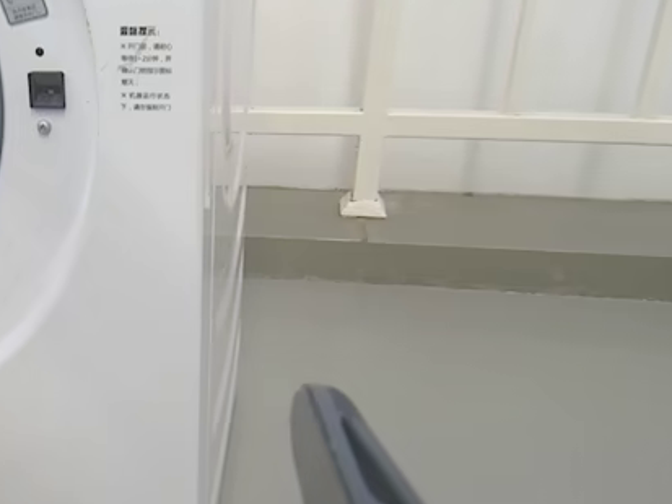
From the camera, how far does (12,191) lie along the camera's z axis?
453 mm

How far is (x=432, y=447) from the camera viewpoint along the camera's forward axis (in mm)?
871

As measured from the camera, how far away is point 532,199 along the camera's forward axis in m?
1.330

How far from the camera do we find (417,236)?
120.9cm

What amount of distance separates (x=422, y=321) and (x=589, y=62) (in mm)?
422

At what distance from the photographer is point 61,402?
0.488 meters

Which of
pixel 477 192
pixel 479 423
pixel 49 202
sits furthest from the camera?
pixel 477 192

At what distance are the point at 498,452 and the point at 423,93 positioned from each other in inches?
21.99

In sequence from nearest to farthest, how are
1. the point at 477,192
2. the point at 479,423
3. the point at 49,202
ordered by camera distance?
the point at 49,202 → the point at 479,423 → the point at 477,192

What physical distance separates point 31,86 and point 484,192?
3.179 feet

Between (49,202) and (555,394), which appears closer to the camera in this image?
(49,202)

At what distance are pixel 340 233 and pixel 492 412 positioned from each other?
0.352 m

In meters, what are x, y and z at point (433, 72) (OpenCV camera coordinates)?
(0.128, -0.253, 1.217)

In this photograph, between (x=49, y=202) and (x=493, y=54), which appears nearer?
(x=49, y=202)

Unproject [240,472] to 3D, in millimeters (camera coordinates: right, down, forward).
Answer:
(-93, 218, 796)

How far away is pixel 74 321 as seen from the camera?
46.7 cm

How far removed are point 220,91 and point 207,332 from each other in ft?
0.488

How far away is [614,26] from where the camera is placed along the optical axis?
3.951ft

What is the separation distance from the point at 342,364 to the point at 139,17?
25.83 inches

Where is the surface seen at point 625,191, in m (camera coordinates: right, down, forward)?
(0.408, -0.089, 1.339)

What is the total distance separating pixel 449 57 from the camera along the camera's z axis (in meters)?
1.212

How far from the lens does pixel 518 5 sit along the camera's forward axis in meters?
1.184

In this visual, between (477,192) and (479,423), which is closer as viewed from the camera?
(479,423)
